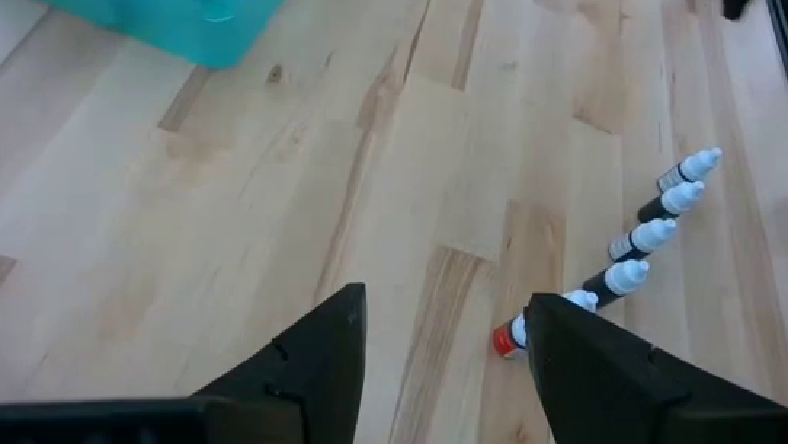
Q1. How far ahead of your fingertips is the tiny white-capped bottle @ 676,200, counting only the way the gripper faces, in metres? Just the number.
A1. 0.196

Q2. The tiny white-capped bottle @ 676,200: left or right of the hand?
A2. right

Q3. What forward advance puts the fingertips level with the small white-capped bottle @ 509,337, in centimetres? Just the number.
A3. 11.8

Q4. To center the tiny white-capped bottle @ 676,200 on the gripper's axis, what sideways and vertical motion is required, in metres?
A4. right: 0.164; down: 0.034

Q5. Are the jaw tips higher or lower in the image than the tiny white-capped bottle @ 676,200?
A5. lower

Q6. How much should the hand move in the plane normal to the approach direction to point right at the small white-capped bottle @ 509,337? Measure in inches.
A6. right: 1.7; down: 3.4

